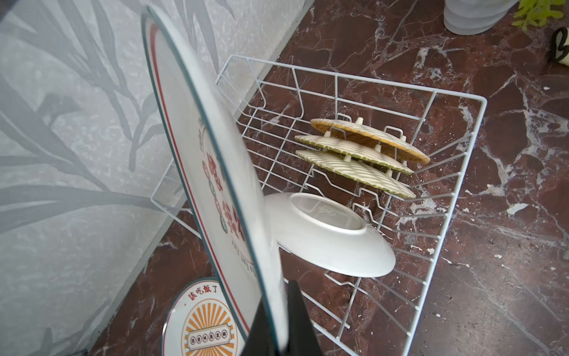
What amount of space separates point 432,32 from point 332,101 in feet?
0.804

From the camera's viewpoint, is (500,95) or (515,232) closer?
(515,232)

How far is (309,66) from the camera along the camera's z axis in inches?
20.05

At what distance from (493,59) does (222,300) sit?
0.667m

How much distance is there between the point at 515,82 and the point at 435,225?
27.9 centimetres

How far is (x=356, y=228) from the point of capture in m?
0.254

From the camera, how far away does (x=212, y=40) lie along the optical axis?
0.443m

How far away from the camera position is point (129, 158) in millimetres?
408

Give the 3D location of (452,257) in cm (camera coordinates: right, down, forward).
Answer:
(25.9, 11.5, 30.5)

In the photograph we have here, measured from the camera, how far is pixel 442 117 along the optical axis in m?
0.372

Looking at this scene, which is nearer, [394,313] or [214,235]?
[214,235]

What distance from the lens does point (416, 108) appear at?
39.2 cm

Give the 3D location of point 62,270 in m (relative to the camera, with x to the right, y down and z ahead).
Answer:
(-0.434, 0.171, 0.392)

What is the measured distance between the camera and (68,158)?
13.09 inches

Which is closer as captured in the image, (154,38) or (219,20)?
(154,38)

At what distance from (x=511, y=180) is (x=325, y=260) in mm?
340

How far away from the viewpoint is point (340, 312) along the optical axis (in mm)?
331
